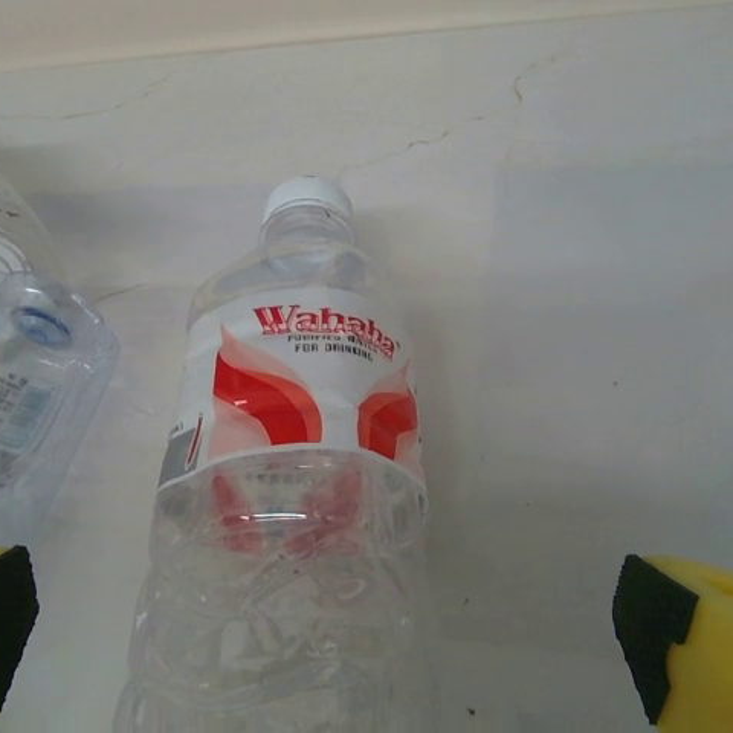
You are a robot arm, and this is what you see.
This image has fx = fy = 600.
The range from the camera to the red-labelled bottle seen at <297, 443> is 121 millimetres.
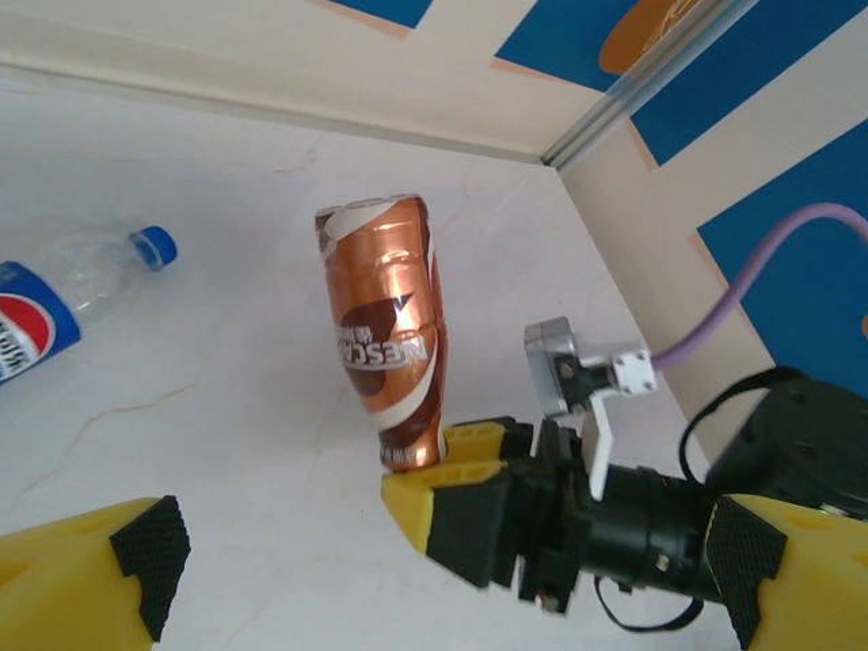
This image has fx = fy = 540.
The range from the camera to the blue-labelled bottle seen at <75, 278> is 333 millimetres.
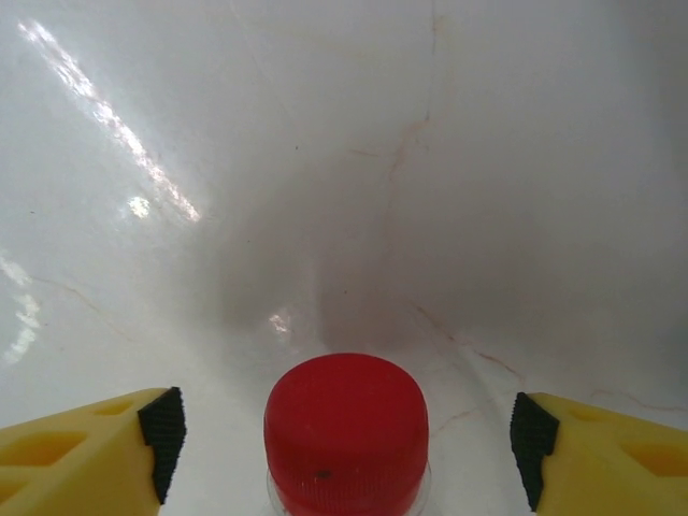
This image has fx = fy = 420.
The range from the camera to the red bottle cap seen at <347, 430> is 86 millimetres.
